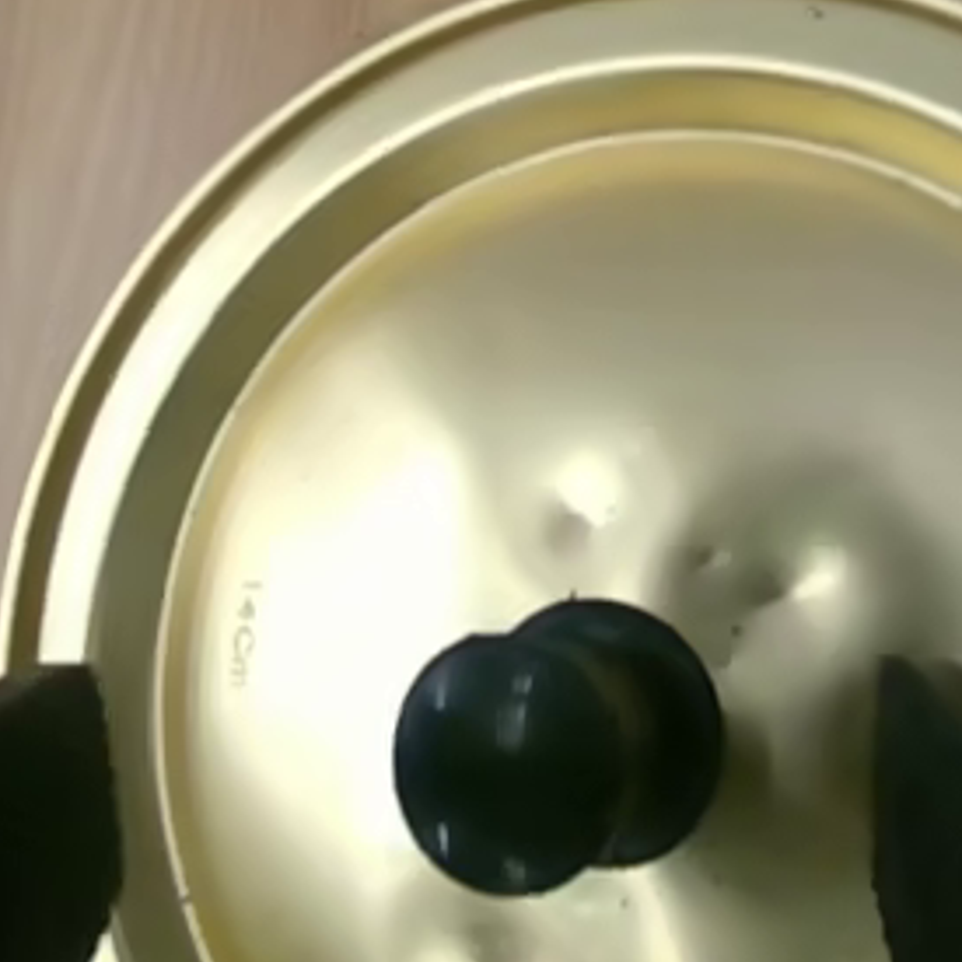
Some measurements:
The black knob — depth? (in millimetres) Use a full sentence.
The black knob is at a depth of 120 mm.

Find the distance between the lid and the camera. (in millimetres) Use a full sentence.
The lid is at a depth of 147 mm.

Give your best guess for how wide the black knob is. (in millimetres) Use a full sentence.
Side to side, the width of the black knob is about 23 mm.

